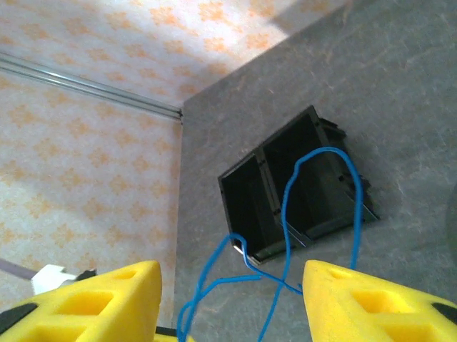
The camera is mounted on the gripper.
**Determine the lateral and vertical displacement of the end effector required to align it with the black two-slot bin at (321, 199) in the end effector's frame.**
Right by 15.0 cm / down by 17.6 cm

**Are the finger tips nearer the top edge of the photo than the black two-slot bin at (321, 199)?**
No

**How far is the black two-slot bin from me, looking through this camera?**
About 46.4 cm

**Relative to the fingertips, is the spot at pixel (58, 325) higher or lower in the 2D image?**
Lower

